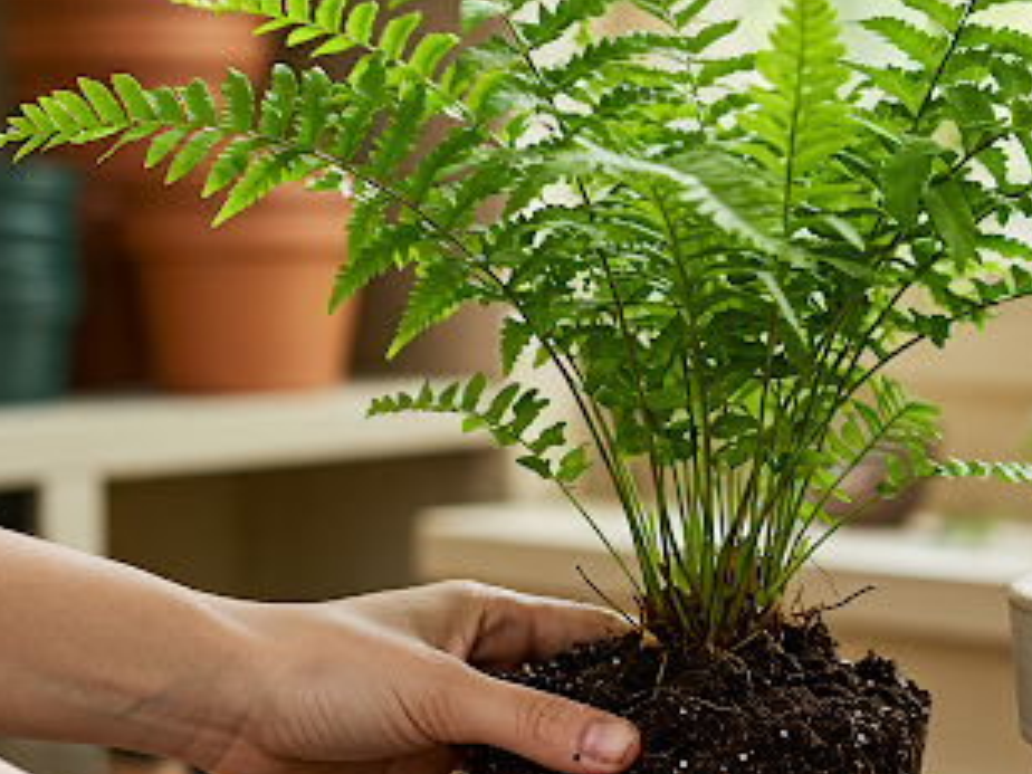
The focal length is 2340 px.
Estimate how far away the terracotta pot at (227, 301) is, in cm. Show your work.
Edges: (139, 298), (359, 298)
True size ≈ 22.6 cm
Size in the image = 359 - 139 = 220 px
Distance from the camera = focal length * true size / size in the image = 2340 * 22.6 / 220 = 240.4 cm
